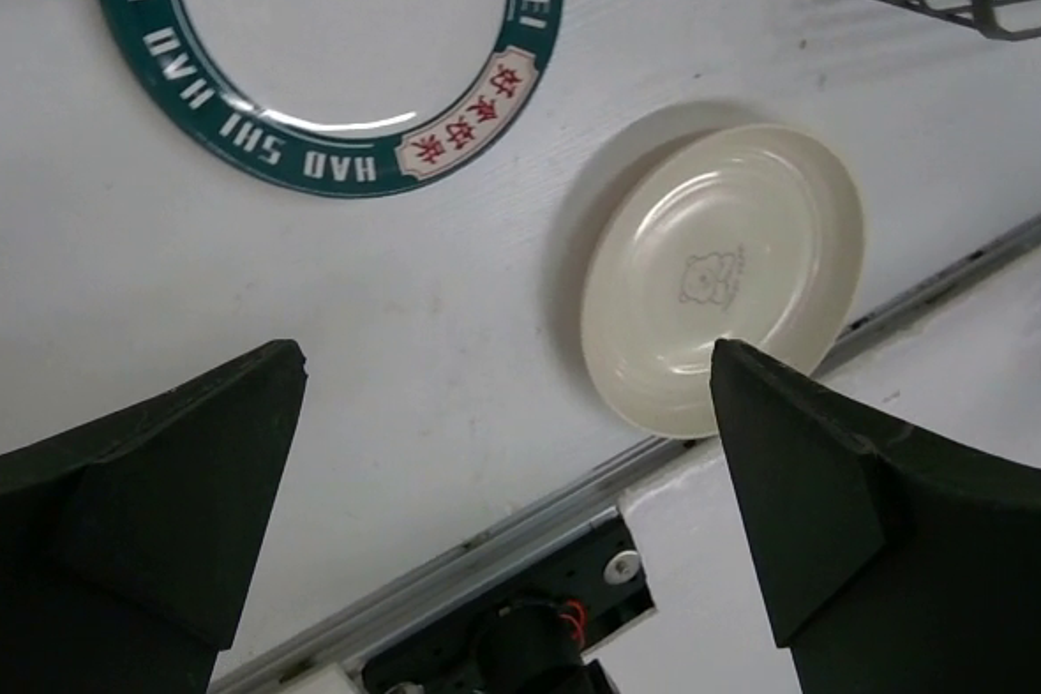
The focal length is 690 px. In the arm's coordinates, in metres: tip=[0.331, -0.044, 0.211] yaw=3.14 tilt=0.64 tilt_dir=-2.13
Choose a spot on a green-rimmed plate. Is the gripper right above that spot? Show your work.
Green-rimmed plate: pixel (322, 15)
Where the gripper would land: (367, 185)
Error right in the picture ≈ -0.011 m
Error up in the picture ≈ 0.071 m
Picture right, in the arm's axes = (cos(yaw), sin(yaw)) = (cos(3.14), sin(3.14)) = (-1.000, 0.002)
Picture up, in the arm's axes = (-sin(yaw), cos(yaw)) = (-0.002, -1.000)
Move = error right × picture right + error up × picture up = -0.011 × (-1.000, 0.002) + 0.071 × (-0.002, -1.000) = (0.011, -0.071) m
Goal = tip + move = (0.331, -0.044) + (0.011, -0.071) = (0.342, -0.115) m
Distance to move = √(0.011² + (-0.071)²) = 0.072 m
Lined up (within 0.02 m)? 0.072 ≥ 0.02, so no
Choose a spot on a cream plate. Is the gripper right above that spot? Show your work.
Cream plate: pixel (722, 276)
Where the gripper would land: (367, 185)
Error right in the picture ≈ 0.214 m
Error up in the picture ≈ -0.083 m
Picture right, in the arm's axes = (cos(yaw), sin(yaw)) = (cos(3.14), sin(3.14)) = (-1.000, 0.002)
Picture up, in the arm's axes = (-sin(yaw), cos(yaw)) = (-0.002, -1.000)
Move = error right × picture right + error up × picture up = 0.214 × (-1.000, 0.002) + (-0.083) × (-0.002, -1.000) = (-0.214, 0.083) m
Goal = tip + move = (0.331, -0.044) + (-0.214, 0.083) = (0.117, 0.039) m
Distance to move = √((-0.214)² + 0.083²) = 0.230 m
Lined up (within 0.02 m)? 0.230 ≥ 0.02, so no
